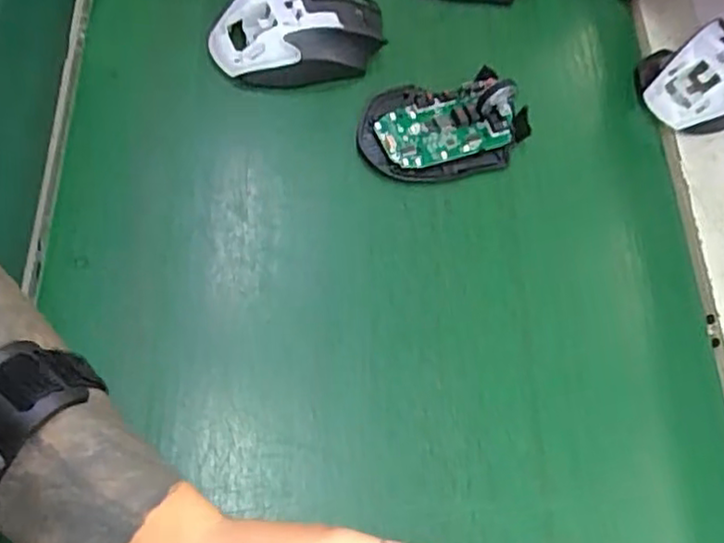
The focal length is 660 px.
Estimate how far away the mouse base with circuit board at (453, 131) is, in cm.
42.8
